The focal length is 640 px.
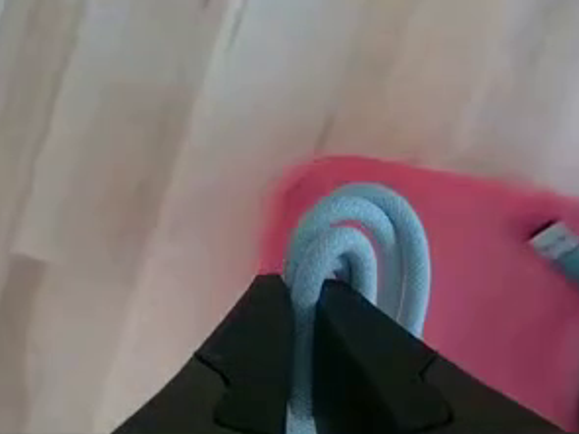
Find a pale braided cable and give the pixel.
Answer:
(354,250)

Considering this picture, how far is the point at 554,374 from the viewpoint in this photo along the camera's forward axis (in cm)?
24.7

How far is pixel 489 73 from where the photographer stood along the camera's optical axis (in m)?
0.229

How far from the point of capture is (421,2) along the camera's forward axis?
222 mm

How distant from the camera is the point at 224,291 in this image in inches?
8.83

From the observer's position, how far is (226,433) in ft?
0.196

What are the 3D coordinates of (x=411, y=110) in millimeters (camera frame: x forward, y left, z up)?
(226, -42, 37)

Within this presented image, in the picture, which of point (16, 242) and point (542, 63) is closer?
point (16, 242)

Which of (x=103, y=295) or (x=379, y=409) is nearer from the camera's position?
(x=379, y=409)

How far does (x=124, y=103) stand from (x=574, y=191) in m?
0.164

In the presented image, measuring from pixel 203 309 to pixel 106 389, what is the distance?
44 mm

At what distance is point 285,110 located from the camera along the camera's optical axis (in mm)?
219

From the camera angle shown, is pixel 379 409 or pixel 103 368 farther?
pixel 103 368

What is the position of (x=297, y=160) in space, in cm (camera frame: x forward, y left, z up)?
(22.2, -0.2, 2.0)

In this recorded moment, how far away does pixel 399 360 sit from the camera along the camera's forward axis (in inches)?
3.00

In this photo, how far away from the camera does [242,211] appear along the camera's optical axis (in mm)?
221

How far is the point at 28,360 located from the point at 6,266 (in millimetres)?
34
